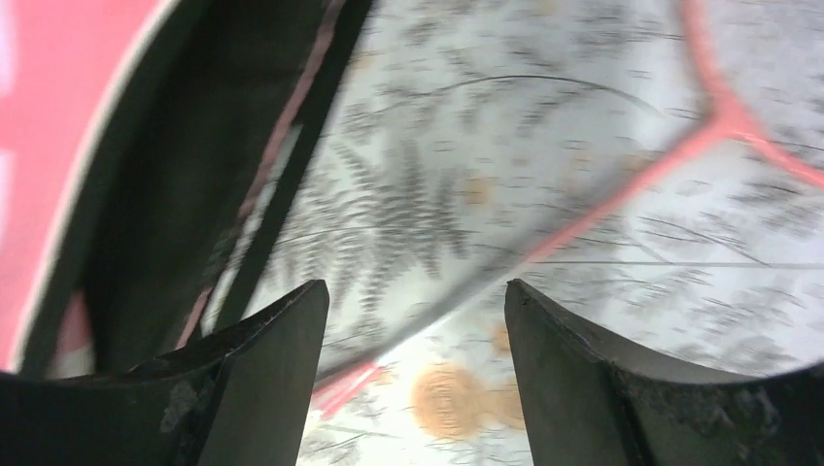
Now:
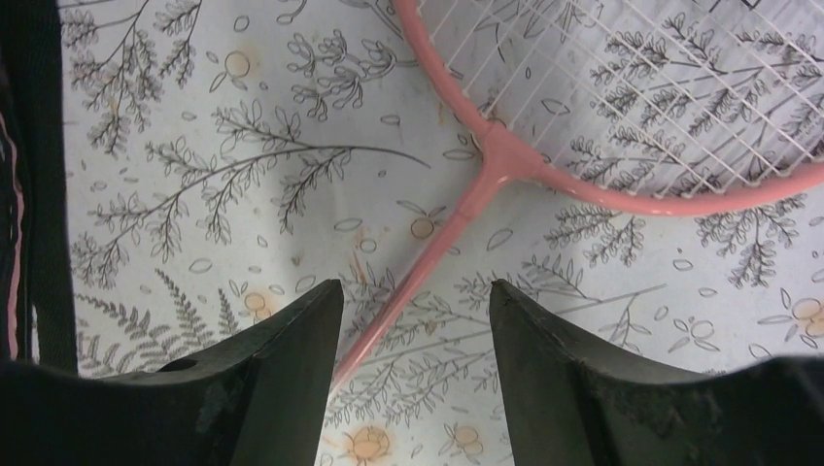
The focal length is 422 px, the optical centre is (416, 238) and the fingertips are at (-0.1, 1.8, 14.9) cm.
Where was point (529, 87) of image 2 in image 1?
[766, 76]
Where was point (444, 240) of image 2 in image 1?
[651, 176]
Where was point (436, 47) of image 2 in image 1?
[704, 29]
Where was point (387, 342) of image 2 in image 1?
[566, 249]
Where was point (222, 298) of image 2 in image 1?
[447, 176]
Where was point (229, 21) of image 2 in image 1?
out of view
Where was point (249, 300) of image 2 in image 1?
[469, 183]
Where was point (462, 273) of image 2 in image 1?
[653, 208]
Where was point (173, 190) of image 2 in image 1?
[447, 83]
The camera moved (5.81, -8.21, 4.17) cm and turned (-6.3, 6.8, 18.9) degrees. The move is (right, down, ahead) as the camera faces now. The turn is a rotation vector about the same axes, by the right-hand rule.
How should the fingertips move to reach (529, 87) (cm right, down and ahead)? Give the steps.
Same point in image 1: (766, 76)
Lens distortion: small
With the camera's turn undone = (766, 76) rotated by (6.3, -6.8, -18.9) degrees = (633, -61)
Disparity in y = -61 - 87 = -148 px
Pixels from centre = -61 - 238 = -299 px
Depth = (focal length · move down - pixels from centre · move ahead) / disparity = (422 · (-8.21) - (-299) · 4.17) / (-148) = (-3464.62 - (-1246.83)) / (-148) = -2217.79 / (-148) = 15.0 cm
Right of the camera = (x - centre x) · depth / focal length = (529 - 416) · 15.0 / 422 = 4.0 cm
Down from the camera = (y - centre y) · depth / focal length = (87 - 238) · 15.0 / 422 = -5.4 cm
Offset = (right, down, depth) - fingertips = (4.0, -5.4, 15.0) - (-0.1, 1.8, 14.9) = (4.1, -7.2, 0.1) cm
Would the fingertips close on that exact spot? no
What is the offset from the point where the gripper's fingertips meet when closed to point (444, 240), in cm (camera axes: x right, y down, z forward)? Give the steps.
Same point in image 1: (651, 176)
Lens distortion: small
With the camera's turn undone = (651, 176) rotated by (6.3, -6.8, -18.9) degrees = (557, 69)
Disparity in y = 69 - 240 = -171 px
Pixels from centre = 69 - 238 = -169 px
Depth = (focal length · move down - pixels from centre · move ahead) / disparity = (422 · (-8.21) - (-169) · 4.17) / (-171) = (-3464.62 - (-704.73)) / (-171) = -2759.89 / (-171) = 16.1 cm
Right of the camera = (x - centre x) · depth / focal length = (444 - 416) · 16.1 / 422 = 1.1 cm
Down from the camera = (y - centre y) · depth / focal length = (240 - 238) · 16.1 / 422 = 0.1 cm
Offset = (right, down, depth) - fingertips = (1.1, 0.1, 16.1) - (-0.1, 1.8, 14.9) = (1.2, -1.7, 1.2) cm
Would the fingertips close on that exact spot? no
